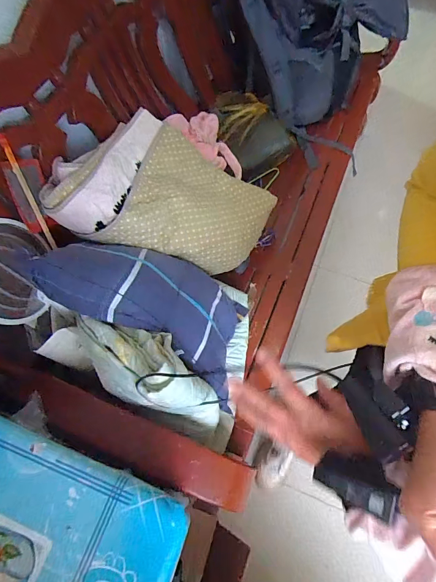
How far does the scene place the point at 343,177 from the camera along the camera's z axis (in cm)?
128.8

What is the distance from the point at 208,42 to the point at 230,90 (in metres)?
0.162

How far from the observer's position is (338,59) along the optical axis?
115.5 cm

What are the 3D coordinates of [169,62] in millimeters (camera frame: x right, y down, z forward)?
(-162, -757, 1136)

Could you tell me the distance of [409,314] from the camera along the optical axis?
0.292 meters

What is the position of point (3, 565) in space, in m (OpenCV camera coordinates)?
(-0.289, 0.370, 0.463)

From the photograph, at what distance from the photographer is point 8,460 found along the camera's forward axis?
499mm

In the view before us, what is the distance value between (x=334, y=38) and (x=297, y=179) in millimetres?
444

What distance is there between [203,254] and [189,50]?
2.627ft

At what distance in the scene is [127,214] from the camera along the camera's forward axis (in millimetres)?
759

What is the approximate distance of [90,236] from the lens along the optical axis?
793 mm

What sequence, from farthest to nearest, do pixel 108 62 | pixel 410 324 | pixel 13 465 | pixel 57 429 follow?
pixel 108 62
pixel 57 429
pixel 13 465
pixel 410 324

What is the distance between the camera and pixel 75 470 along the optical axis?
508 mm

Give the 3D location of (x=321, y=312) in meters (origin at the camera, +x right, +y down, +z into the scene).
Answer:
(0.349, 0.073, 1.150)

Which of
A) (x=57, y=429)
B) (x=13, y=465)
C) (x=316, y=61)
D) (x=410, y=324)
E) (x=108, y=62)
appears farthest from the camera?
(x=316, y=61)

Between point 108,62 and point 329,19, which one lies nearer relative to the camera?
point 108,62

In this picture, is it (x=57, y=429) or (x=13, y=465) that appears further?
(x=57, y=429)

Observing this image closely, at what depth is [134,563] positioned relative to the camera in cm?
46.2

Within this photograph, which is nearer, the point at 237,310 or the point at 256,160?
the point at 237,310

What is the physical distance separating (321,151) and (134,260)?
0.914 metres

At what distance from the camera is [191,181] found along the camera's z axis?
2.925ft

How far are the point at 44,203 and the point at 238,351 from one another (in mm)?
576

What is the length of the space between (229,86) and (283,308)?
2.712 ft
